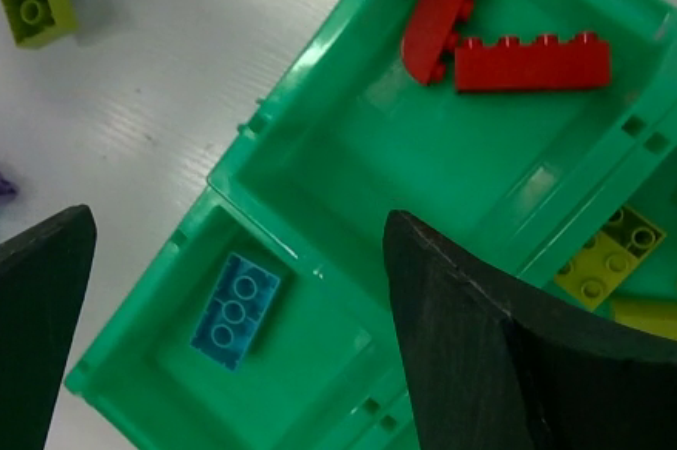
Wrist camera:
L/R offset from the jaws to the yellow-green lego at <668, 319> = 188 mm right
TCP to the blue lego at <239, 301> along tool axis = 69 mm
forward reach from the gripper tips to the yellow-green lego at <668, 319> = 32 mm
